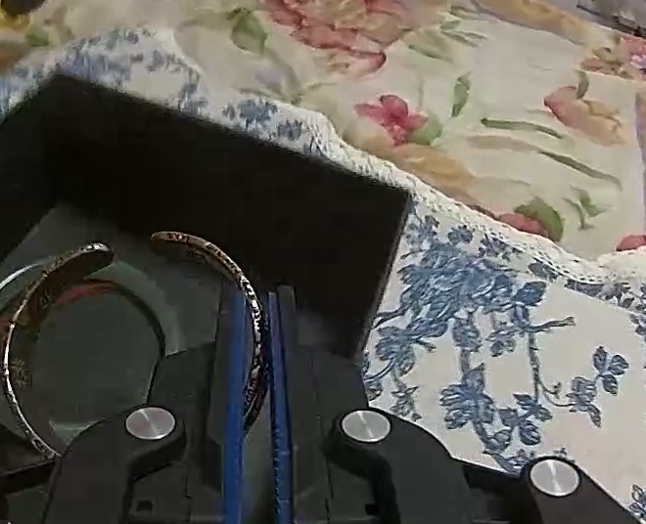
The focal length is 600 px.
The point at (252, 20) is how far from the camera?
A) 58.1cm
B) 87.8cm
B

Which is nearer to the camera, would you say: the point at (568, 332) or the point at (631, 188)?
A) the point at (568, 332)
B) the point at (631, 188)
A

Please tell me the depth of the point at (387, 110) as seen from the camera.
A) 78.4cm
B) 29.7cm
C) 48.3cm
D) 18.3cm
A

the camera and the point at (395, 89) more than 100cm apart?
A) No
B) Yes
A

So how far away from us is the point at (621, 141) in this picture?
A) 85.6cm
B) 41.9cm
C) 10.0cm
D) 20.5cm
A

